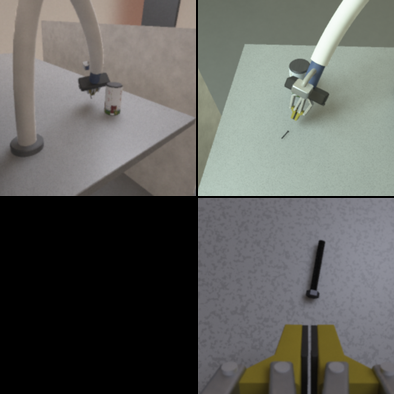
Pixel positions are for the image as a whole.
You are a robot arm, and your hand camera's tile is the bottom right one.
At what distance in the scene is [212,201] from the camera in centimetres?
17.1

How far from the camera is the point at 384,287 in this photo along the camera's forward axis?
6.77 inches

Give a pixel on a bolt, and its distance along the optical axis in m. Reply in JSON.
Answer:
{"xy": [316, 271], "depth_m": 0.164}

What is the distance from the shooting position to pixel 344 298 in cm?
16.7

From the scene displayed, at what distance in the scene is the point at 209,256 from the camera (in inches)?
6.44

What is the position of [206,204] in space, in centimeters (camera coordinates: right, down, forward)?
(-4.8, -4.9, 17.0)

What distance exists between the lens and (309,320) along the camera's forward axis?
0.162m

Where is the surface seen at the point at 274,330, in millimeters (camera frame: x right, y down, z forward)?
(-11, 18, 158)

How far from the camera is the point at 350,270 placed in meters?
0.172

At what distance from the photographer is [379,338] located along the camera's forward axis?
164 millimetres

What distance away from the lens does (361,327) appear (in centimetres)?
16.4
